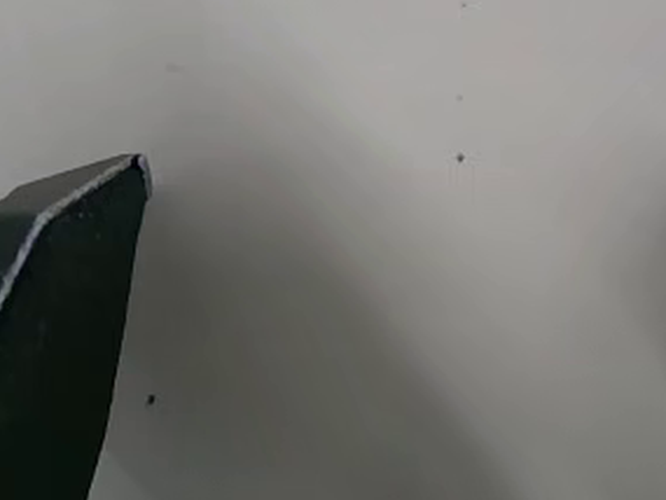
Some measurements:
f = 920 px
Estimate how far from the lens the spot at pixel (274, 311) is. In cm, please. About 10.3 centimetres.
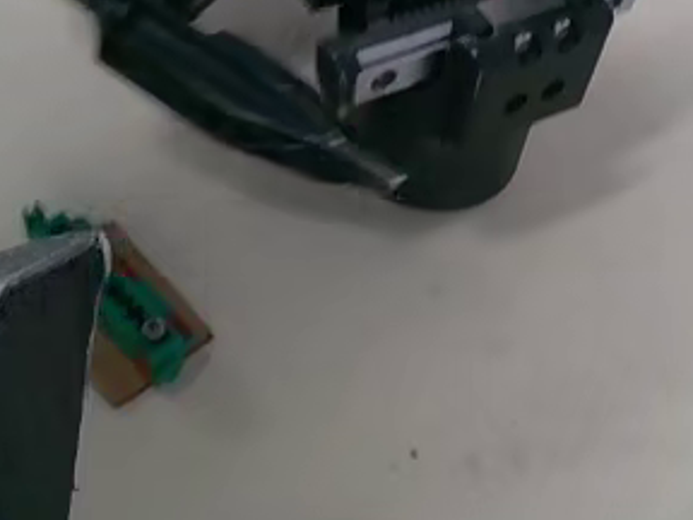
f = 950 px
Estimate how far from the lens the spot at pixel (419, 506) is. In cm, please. About 19.5 centimetres.
